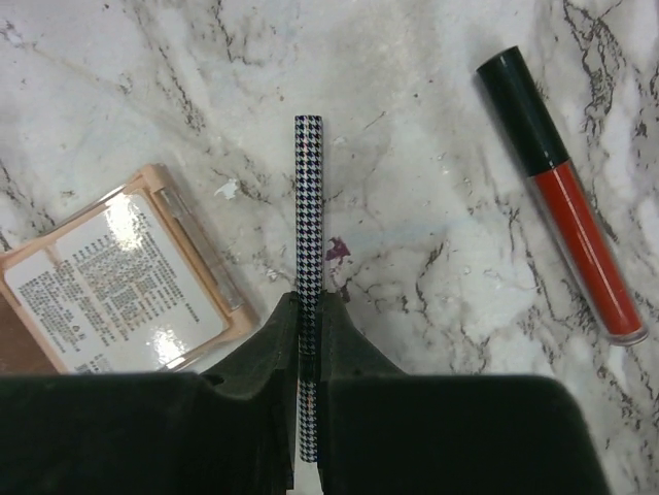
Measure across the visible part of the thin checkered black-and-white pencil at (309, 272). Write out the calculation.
True size ≈ 12.8 cm
Endpoints: (308, 115), (312, 461)
Apparent size = √((312 - 308)² + (461 - 115)²) = 346 px
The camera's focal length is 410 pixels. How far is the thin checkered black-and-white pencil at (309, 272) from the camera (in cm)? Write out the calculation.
Distance from the camera = focal length · true size / apparent size = 410 · 12.8 / 346 = 15.2 cm
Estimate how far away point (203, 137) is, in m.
0.146
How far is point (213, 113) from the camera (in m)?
0.144
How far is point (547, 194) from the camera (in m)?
0.127
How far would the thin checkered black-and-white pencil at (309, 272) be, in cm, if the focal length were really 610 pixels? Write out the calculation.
Distance from the camera = focal length · true size / apparent size = 610 · 12.8 / 346 = 22.6 cm
